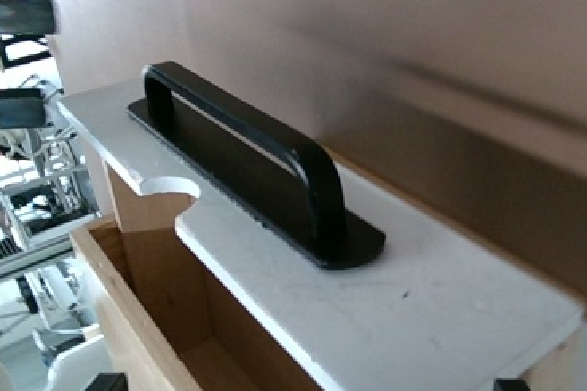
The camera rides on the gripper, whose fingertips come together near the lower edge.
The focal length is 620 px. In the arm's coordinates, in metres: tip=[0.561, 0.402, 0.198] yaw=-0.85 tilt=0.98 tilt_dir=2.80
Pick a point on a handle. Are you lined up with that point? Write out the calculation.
Handle: at (297, 206)
Going straight down, the gripper lands at: (380, 349)
Offset right in the image ≈ -0.078 m
Offset up in the image ≈ -0.002 m
Image right, in the arm's axes = (cos(yaw), sin(yaw)) = (cos(-0.85), sin(-0.85)) = (0.660, -0.751)
Image up, in the arm's axes = (-sin(yaw), cos(yaw)) = (0.751, 0.660)
Move = offset right × image right + offset up × image up = -0.078 × (0.660, -0.751) + (-0.002) × (0.751, 0.660) = (-0.053, 0.057) m
New position = tip + move = (0.561, 0.402) + (-0.053, 0.057) = (0.508, 0.459) m
Length of the move = √((-0.053)² + 0.057²) = 0.078 m
Lined up (within 0.02 m)? 0.078 ≥ 0.02, so no
